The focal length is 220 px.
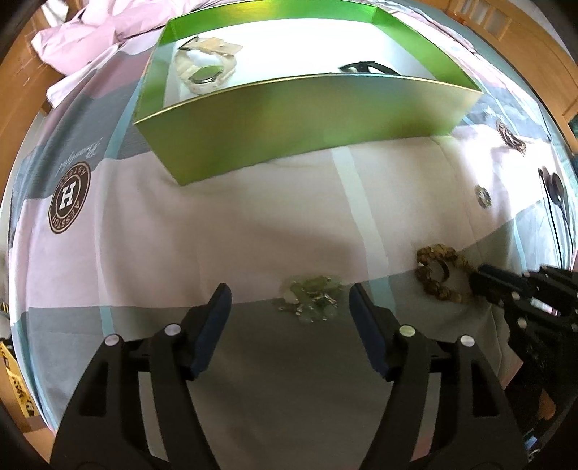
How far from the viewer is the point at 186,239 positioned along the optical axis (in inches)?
5.51

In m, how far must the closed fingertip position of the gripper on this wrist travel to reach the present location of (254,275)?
0.023

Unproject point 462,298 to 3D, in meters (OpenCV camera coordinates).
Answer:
(0.141, 0.055, 0.133)

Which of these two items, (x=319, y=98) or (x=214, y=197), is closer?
(x=319, y=98)

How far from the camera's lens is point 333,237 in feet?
0.474

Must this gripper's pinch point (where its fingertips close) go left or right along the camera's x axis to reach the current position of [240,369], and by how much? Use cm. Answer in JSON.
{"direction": "left", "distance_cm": 3.0}

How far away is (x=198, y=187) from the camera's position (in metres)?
0.151

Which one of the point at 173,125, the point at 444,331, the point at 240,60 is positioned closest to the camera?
the point at 173,125

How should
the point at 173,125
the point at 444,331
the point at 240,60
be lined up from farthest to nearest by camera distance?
the point at 240,60, the point at 444,331, the point at 173,125

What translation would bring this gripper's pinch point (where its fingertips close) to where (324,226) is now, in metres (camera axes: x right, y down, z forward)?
(0.024, -0.037, 0.016)

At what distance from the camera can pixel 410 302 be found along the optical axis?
0.133 metres

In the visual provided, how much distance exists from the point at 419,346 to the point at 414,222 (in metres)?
0.112

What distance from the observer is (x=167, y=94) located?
141 millimetres

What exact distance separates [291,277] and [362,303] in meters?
0.052

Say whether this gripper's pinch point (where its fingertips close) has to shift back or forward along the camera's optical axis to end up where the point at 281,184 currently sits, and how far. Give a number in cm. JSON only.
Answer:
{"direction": "forward", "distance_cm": 2.4}

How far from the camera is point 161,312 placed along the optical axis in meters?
0.124

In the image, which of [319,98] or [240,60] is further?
[240,60]

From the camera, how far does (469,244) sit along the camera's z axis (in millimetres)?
147

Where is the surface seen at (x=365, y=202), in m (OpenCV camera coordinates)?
(0.056, -0.020, 0.153)

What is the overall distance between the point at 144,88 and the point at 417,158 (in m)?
0.218

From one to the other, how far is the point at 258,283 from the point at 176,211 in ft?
0.257

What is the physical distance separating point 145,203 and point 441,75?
31.4 centimetres

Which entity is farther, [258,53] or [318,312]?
[258,53]

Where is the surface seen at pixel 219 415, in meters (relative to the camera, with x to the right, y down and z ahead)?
(-0.046, 0.124, 0.104)

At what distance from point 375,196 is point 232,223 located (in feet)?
0.341

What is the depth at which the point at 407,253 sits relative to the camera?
14.3cm

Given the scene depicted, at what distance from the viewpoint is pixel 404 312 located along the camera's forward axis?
0.131 m
